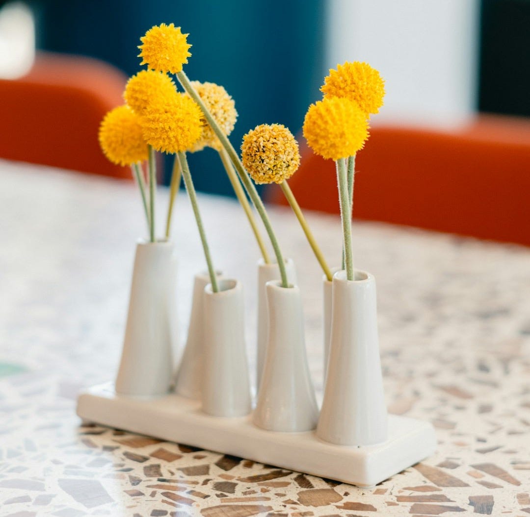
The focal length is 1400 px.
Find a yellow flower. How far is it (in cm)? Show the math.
Position in the image: (217, 111)
Edges: (215, 84), (216, 150)
Size in the image = sqrt((216 - 215)**2 + (150 - 84)**2) = 66 px
Real size ~ 4.4 cm
Distance = focal length * real size / size in the image = 1400 * 4.4 / 66 = 93.3 cm
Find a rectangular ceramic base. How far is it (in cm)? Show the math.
Position in the image: (260, 441)
Edges: (77, 406), (432, 452)
Size in the image = sqrt((432 - 77)**2 + (452 - 406)**2) = 358 px
Real size ~ 24.5 cm
Distance = focal length * real size / size in the image = 1400 * 24.5 / 358 = 95.8 cm
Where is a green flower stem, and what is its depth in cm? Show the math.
Position in the image: (240, 172)
Edges: (183, 71), (287, 286)
Size in the image = sqrt((287 - 183)**2 + (286 - 71)**2) = 239 px
Real size ~ 15.7 cm
Distance = focal length * real size / size in the image = 1400 * 15.7 / 239 = 92.0 cm
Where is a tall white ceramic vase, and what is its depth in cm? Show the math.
Position in the image: (353, 368)
Edges: (353, 444), (357, 271)
Size in the image = sqrt((357 - 353)**2 + (444 - 271)**2) = 173 px
Real size ~ 11.3 cm
Distance = focal length * real size / size in the image = 1400 * 11.3 / 173 = 91.4 cm
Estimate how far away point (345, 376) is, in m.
0.914
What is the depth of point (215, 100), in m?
0.928
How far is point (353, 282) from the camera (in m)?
0.904
